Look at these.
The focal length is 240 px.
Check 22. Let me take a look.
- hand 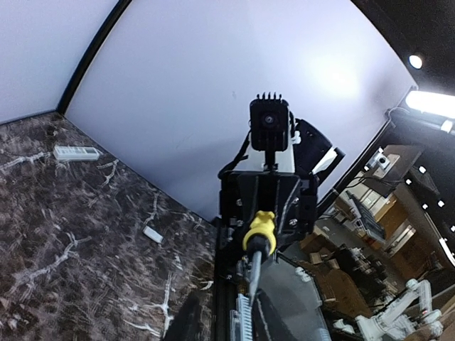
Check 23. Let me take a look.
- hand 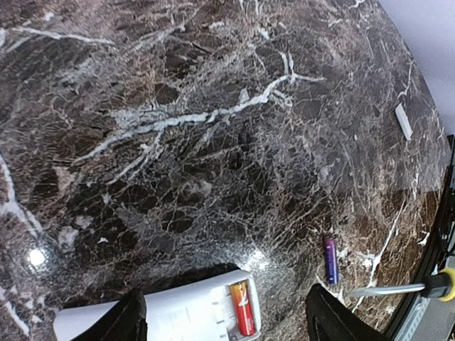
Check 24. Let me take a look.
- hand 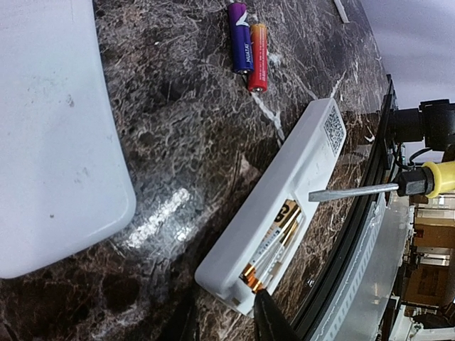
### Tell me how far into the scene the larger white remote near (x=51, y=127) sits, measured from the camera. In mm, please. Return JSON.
{"value_mm": 53}

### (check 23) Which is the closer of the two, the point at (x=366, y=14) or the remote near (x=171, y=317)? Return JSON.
{"value": "remote near (x=171, y=317)"}

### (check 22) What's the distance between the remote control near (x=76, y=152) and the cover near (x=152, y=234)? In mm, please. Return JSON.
{"value_mm": 313}

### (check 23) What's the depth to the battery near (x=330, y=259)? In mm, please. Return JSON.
{"value_mm": 191}

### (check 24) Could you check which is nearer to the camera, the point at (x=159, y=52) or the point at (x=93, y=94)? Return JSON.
{"value": "point at (x=93, y=94)"}

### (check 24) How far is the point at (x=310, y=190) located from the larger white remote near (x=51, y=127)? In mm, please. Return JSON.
{"value_mm": 124}

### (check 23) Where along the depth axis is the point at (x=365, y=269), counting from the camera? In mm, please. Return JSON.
{"value_mm": 214}

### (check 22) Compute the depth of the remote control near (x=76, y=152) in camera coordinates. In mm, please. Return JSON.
{"value_mm": 597}

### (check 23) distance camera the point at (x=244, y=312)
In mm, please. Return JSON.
{"value_mm": 145}

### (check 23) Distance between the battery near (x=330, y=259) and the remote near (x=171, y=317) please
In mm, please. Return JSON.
{"value_mm": 143}

